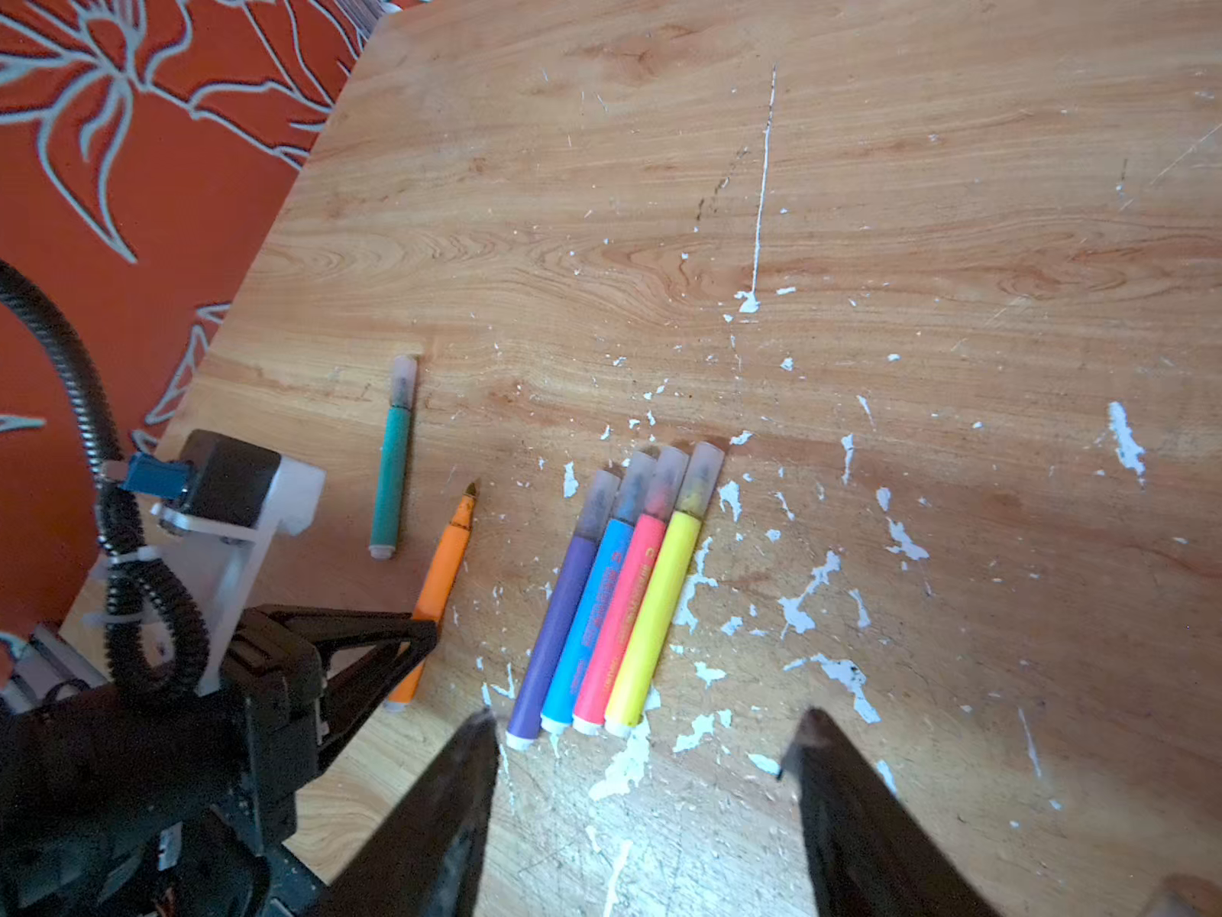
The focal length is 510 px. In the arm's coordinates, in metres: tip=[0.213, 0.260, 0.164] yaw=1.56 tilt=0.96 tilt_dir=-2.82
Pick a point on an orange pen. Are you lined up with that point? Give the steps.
Orange pen: pixel (437, 587)
Spot straight below the gripper: (791, 707)
Gap right in the image ~ -0.195 m
Gap up in the image ~ 0.060 m
Image right, in the arm's axes = (cos(yaw), sin(yaw)) = (cos(1.56), sin(1.56)) = (0.011, 1.000)
Image up, in the arm's axes = (-sin(yaw), cos(yaw)) = (-1.000, 0.011)
Move = gap right * image right + gap up * image up = -0.195 * (0.011, 1.000) + 0.060 * (-1.000, 0.011) = (-0.062, -0.194) m
New position = tip + move = (0.213, 0.260) + (-0.062, -0.194) = (0.151, 0.066) m
Length of the move = sqrt((-0.062)**2 + (-0.194)**2) = 0.204 m
Lined up (within 0.02 m)? 0.204 >= 0.02, so no
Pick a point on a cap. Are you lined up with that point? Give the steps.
Cap: pixel (706, 460)
Spot straight below the gripper: (791, 707)
Gap right in the image ~ -0.026 m
Gap up in the image ~ 0.106 m
Image right, in the arm's axes = (cos(yaw), sin(yaw)) = (cos(1.56), sin(1.56)) = (0.011, 1.000)
Image up, in the arm's axes = (-sin(yaw), cos(yaw)) = (-1.000, 0.011)
Move = gap right * image right + gap up * image up = -0.026 * (0.011, 1.000) + 0.106 * (-1.000, 0.011) = (-0.106, -0.025) m
New position = tip + move = (0.213, 0.260) + (-0.106, -0.025) = (0.107, 0.235) m
Length of the move = sqrt((-0.106)**2 + (-0.025)**2) = 0.109 m
Lined up (within 0.02 m)? 0.109 >= 0.02, so no
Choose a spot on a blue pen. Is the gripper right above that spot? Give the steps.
Blue pen: pixel (599, 587)
Spot straight below the gripper: (791, 707)
Gap right in the image ~ -0.085 m
Gap up in the image ~ 0.051 m
Image right, in the arm's axes = (cos(yaw), sin(yaw)) = (cos(1.56), sin(1.56)) = (0.011, 1.000)
Image up, in the arm's axes = (-sin(yaw), cos(yaw)) = (-1.000, 0.011)
Move = gap right * image right + gap up * image up = -0.085 * (0.011, 1.000) + 0.051 * (-1.000, 0.011) = (-0.052, -0.084) m
New position = tip + move = (0.213, 0.260) + (-0.052, -0.084) = (0.161, 0.176) m
Length of the move = sqrt((-0.052)**2 + (-0.084)**2) = 0.099 m
Lined up (within 0.02 m)? 0.099 >= 0.02, so no
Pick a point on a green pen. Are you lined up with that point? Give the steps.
Green pen: pixel (406, 371)
Spot straight below the gripper: (791, 707)
Gap right in the image ~ -0.250 m
Gap up in the image ~ 0.209 m
Image right, in the arm's axes = (cos(yaw), sin(yaw)) = (cos(1.56), sin(1.56)) = (0.011, 1.000)
Image up, in the arm's axes = (-sin(yaw), cos(yaw)) = (-1.000, 0.011)
Move = gap right * image right + gap up * image up = -0.250 * (0.011, 1.000) + 0.209 * (-1.000, 0.011) = (-0.212, -0.248) m
New position = tip + move = (0.213, 0.260) + (-0.212, -0.248) = (0.001, 0.012) m
Length of the move = sqrt((-0.212)**2 + (-0.248)**2) = 0.326 m
Lined up (within 0.02 m)? 0.326 >= 0.02, so no
